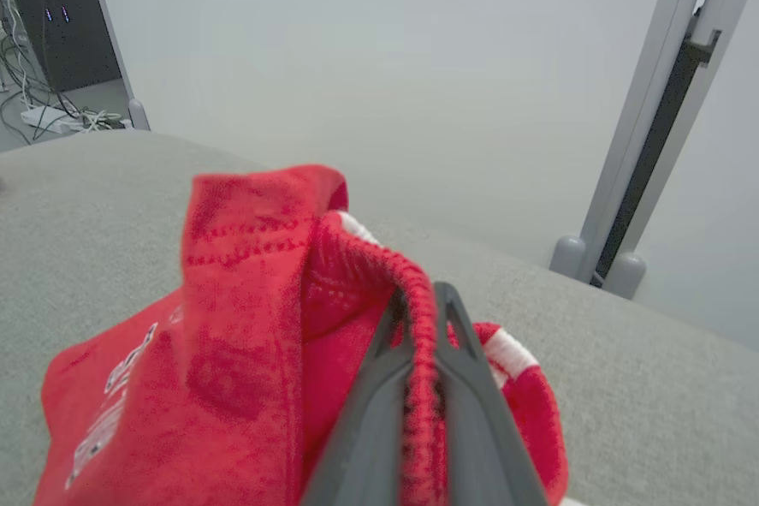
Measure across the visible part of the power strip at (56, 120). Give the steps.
Physical size ≈ 20.3 cm
Opposite edges: (23, 111), (76, 126)
Apparent size = √((76 − 23)² + (126 − 111)²) = 55 px
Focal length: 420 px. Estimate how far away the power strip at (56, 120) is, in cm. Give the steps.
Distance from the camera = focal length × physical size / apparent size = 420 × 20.3 / 55 = 155.0 cm
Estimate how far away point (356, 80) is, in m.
0.608
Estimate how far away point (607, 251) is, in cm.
56.3
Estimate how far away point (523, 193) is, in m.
0.565
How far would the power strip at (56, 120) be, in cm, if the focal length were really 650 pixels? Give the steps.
Distance from the camera = focal length × physical size / apparent size = 650 × 20.3 / 55 = 239.9 cm
